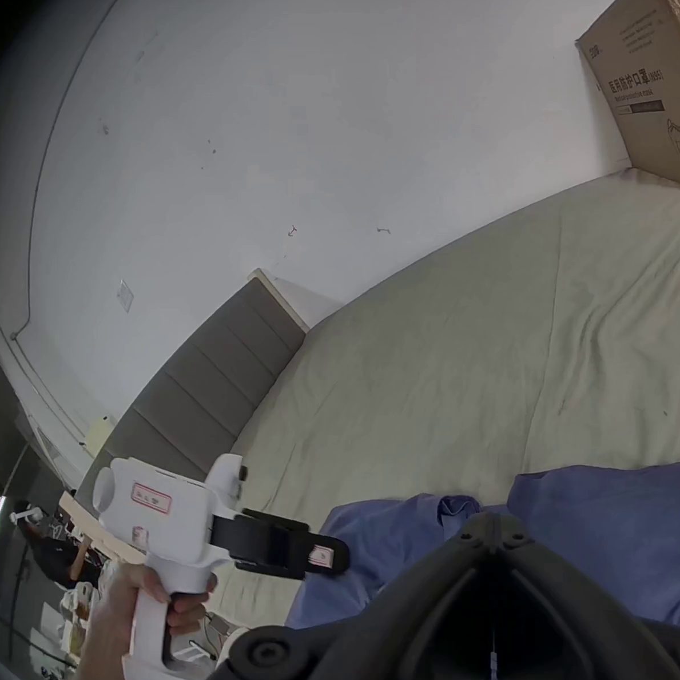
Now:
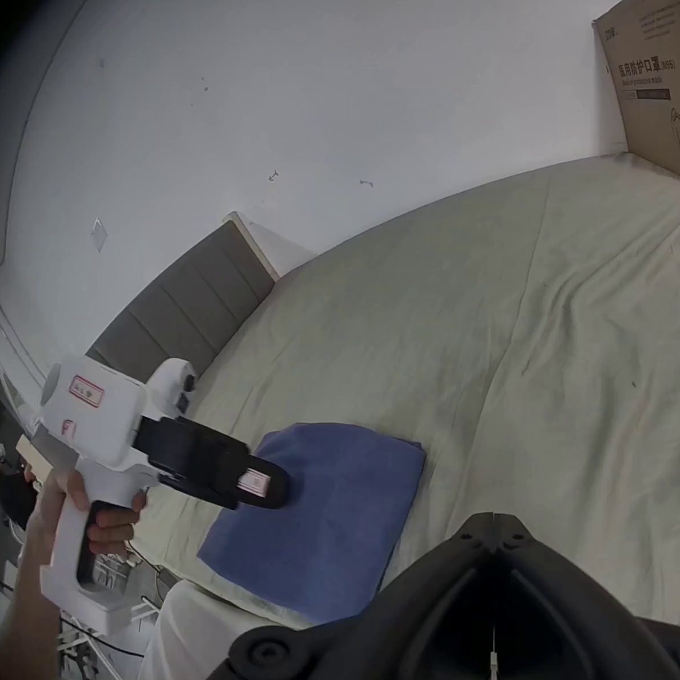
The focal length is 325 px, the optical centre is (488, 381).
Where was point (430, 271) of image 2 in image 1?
[458, 315]
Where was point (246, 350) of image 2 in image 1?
[285, 404]
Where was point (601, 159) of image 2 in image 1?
[607, 179]
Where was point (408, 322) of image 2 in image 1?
[443, 369]
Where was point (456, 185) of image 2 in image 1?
[470, 223]
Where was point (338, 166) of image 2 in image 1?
[354, 216]
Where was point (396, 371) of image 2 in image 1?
[437, 419]
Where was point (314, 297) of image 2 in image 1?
[347, 348]
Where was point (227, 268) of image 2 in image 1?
[257, 324]
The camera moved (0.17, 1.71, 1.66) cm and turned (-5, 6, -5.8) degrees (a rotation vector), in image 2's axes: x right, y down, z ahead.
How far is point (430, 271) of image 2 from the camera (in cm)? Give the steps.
Same point in image 1: (458, 315)
Lens distortion: small
Without the rotation = (458, 315) rotated by (5, -6, 5.8) degrees = (431, 279)
Shift in y = 279 - 271 = 8 px, too small to triangulate
Depth by eye: about 56.7 cm
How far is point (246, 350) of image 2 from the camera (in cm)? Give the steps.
Same point in image 1: (285, 404)
Lens distortion: too large to triangulate
Depth by eye: about 69.5 cm
